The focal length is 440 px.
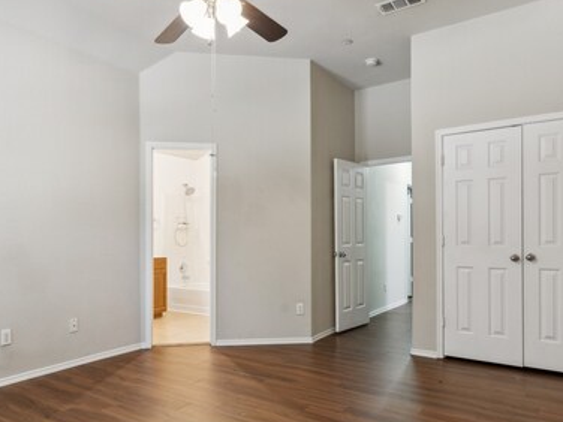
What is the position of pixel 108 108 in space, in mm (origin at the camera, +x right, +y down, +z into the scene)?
(-1713, -1004, 4242)

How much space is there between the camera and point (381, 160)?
19.1ft

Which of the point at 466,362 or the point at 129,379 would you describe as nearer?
the point at 129,379

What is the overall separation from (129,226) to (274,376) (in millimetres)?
2080

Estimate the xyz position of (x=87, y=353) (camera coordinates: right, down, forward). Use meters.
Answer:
(-1.83, 1.35, 3.93)

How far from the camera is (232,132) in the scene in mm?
4792

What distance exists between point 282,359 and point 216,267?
1.17 metres

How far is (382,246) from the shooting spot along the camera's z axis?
6.82 m

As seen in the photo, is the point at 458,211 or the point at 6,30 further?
the point at 458,211

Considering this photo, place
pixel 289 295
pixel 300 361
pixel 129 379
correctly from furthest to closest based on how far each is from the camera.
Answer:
1. pixel 289 295
2. pixel 300 361
3. pixel 129 379

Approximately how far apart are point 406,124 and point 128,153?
11.0 feet

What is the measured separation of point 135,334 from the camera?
441cm

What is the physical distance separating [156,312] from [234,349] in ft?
7.40

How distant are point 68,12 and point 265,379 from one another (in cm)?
342

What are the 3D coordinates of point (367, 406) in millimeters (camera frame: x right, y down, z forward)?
(569, 1330, 3032)

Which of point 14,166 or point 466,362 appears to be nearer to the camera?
point 14,166

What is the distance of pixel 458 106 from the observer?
429 cm

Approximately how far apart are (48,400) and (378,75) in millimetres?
4817

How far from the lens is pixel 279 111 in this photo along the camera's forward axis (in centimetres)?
493

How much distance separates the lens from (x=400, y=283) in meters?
7.66

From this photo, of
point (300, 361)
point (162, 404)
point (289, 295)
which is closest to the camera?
point (162, 404)

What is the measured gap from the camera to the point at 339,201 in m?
5.35

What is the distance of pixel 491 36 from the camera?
4.17 metres
